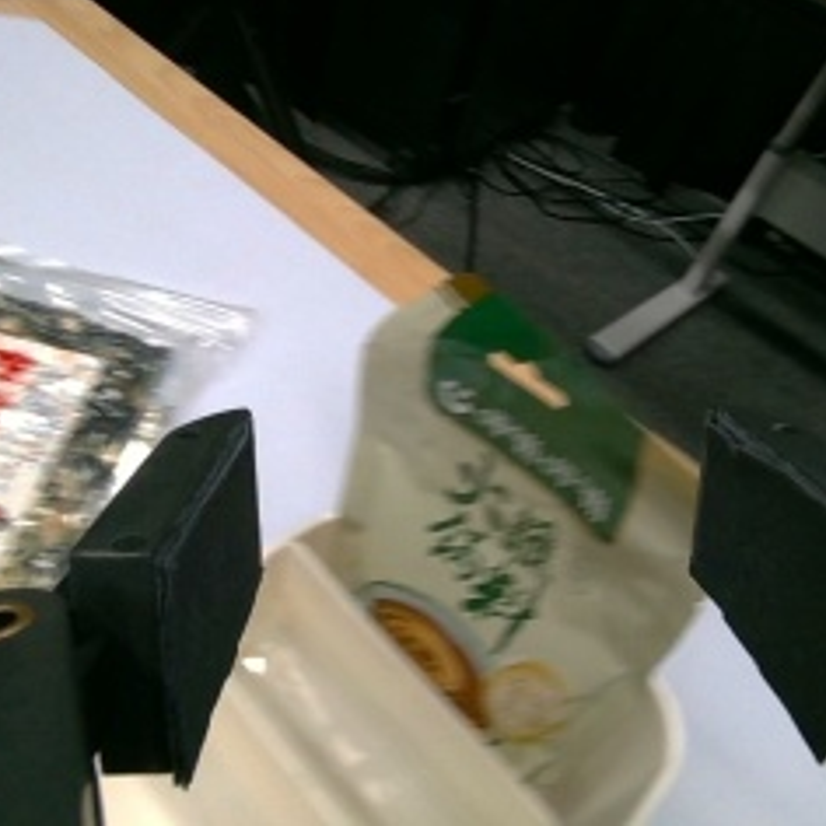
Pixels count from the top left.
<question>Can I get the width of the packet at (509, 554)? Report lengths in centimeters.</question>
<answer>12.4</answer>
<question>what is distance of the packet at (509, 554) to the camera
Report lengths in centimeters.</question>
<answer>23.6</answer>
